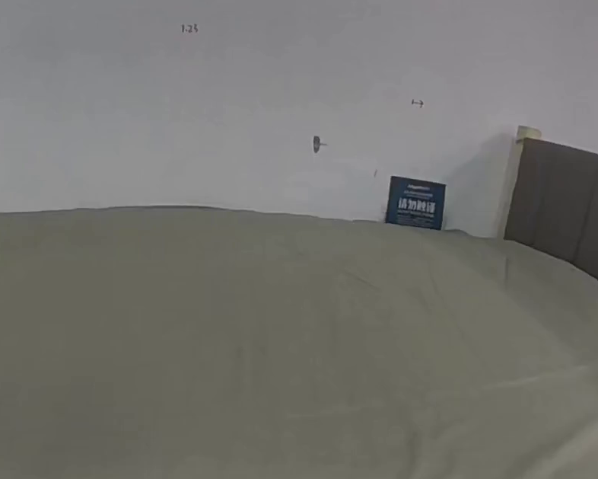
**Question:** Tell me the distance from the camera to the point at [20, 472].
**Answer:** Approximately 0.220m.

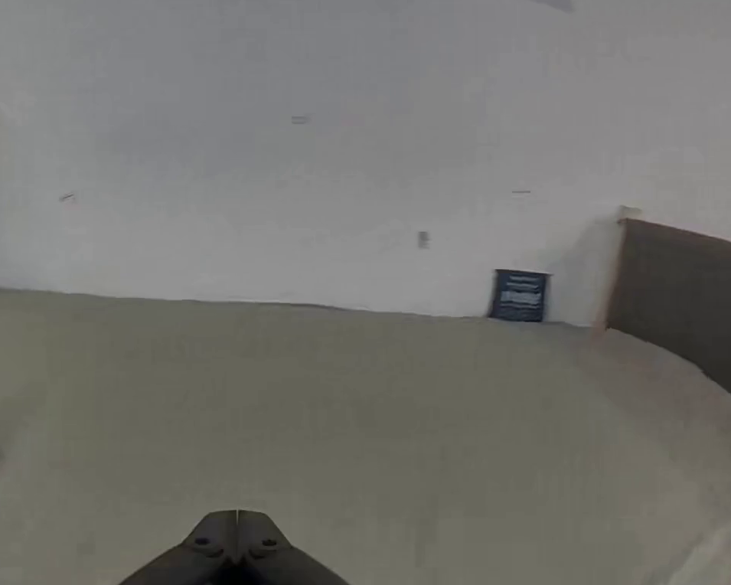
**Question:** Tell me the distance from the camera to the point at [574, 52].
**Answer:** Approximately 1.071m.

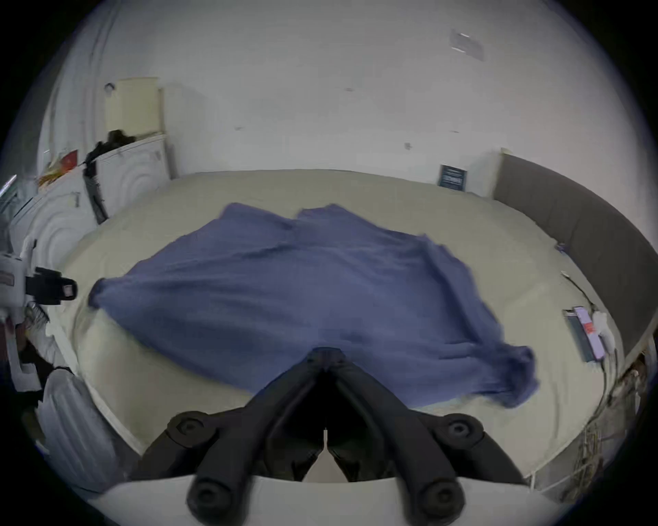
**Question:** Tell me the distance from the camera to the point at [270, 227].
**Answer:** Approximately 0.362m.

